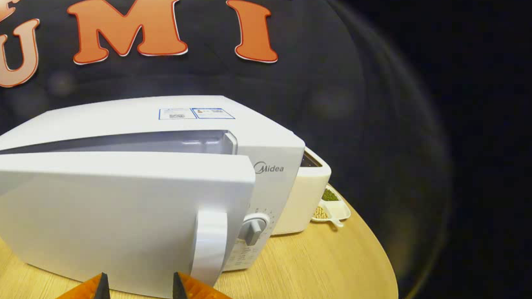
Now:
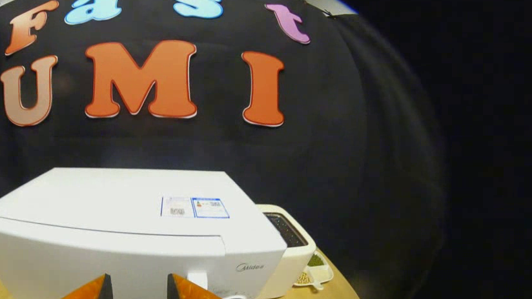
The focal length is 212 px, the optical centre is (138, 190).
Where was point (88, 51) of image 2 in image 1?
[69, 9]
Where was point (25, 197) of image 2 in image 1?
[16, 134]
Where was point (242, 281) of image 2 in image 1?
[261, 194]
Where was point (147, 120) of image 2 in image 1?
[137, 62]
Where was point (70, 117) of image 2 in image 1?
[59, 70]
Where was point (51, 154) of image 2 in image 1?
[44, 107]
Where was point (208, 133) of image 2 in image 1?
[202, 69]
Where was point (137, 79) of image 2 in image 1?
[123, 25]
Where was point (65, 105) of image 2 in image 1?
[52, 60]
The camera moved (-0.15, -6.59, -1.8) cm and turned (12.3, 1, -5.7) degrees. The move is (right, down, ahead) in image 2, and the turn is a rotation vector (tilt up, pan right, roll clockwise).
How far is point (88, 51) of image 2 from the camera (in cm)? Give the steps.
In image 1: (69, 9)
Lens distortion: too large to triangulate
Depth ≈ 52.6 cm
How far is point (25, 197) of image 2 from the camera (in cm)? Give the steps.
In image 1: (16, 134)
Lens distortion: too large to triangulate
Depth ≈ 28.8 cm
